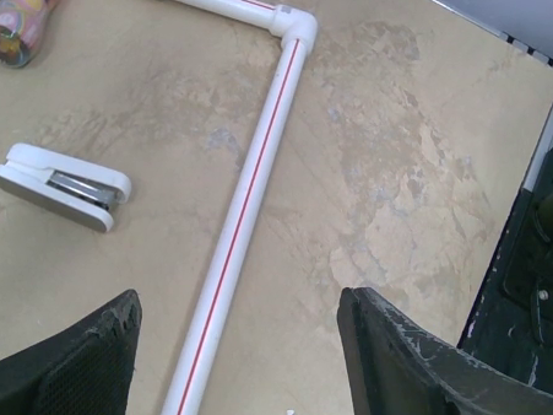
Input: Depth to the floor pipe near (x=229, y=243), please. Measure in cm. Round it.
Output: 44 cm
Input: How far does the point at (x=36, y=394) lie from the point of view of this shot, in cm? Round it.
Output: 8 cm
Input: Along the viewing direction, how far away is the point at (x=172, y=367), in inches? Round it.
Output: 16 in
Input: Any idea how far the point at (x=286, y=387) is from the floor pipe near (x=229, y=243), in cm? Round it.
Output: 12 cm
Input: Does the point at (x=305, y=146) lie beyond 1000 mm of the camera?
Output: No
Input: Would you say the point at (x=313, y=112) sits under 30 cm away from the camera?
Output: No
